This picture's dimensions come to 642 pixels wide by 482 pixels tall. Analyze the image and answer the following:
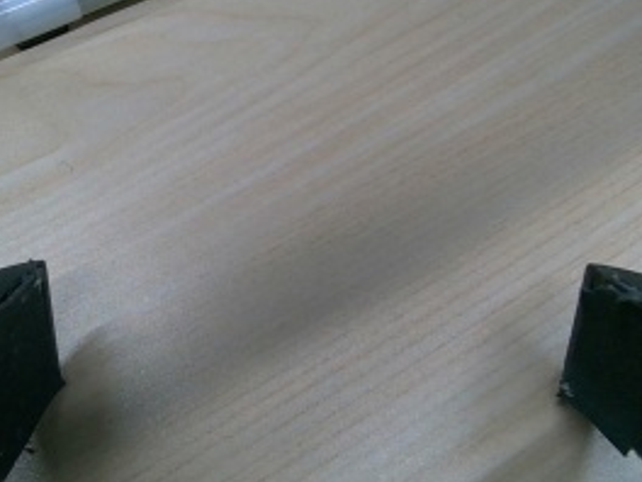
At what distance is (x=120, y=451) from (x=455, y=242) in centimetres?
7.9

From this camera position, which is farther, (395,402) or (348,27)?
(348,27)

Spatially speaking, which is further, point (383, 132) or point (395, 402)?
point (383, 132)

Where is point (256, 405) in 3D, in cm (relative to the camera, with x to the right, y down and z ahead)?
(-1.2, 3.0, 9.6)

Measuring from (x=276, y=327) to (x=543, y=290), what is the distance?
55 mm

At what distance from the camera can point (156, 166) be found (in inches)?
4.63

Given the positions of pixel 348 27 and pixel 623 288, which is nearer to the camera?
pixel 623 288

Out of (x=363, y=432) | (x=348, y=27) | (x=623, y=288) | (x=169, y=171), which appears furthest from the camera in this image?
(x=348, y=27)

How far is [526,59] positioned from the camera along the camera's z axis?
14.3cm

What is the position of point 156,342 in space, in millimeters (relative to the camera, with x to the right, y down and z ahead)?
(-32, 20, 99)

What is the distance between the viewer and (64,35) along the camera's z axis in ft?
0.435

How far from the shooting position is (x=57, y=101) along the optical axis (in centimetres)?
12.3

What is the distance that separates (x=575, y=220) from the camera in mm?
122

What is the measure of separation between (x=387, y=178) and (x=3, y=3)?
0.335 ft

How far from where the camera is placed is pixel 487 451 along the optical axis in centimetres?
9.7

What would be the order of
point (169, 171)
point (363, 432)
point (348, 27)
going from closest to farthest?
1. point (363, 432)
2. point (169, 171)
3. point (348, 27)

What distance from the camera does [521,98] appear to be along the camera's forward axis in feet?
0.448

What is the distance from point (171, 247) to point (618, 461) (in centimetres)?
9.3

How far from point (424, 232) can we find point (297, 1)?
2.98 inches

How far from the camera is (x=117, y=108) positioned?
0.124 metres

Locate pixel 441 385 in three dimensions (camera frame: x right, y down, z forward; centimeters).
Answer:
(2.2, 2.7, 10.2)

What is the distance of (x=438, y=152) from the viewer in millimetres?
127
